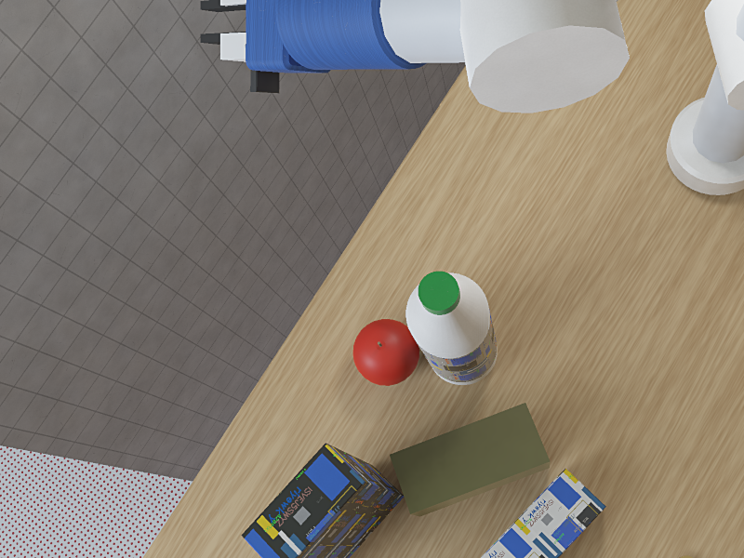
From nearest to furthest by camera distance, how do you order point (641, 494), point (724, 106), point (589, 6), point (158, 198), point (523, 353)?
point (589, 6) < point (724, 106) < point (641, 494) < point (523, 353) < point (158, 198)

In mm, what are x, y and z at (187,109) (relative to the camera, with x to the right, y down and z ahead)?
(-229, -211, 1067)

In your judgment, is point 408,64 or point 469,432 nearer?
point 408,64

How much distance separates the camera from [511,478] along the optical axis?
2.414ft

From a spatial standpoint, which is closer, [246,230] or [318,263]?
[246,230]

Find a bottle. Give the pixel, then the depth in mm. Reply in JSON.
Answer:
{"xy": [453, 326], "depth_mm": 650}

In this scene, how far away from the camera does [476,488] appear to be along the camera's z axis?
2.346ft

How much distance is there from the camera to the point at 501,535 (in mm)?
760

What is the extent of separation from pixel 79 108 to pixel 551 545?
638mm

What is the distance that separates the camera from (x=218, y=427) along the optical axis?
165.0cm

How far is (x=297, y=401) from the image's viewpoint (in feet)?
2.72

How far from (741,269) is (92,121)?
678mm

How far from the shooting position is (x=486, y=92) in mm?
384

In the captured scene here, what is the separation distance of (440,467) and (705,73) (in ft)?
1.54

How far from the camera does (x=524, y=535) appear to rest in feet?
2.37

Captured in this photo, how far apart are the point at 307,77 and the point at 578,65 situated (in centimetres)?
95.4

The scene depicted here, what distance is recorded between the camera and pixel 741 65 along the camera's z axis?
0.62 meters

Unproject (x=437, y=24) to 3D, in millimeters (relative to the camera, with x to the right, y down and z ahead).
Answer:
(30, -117, 395)
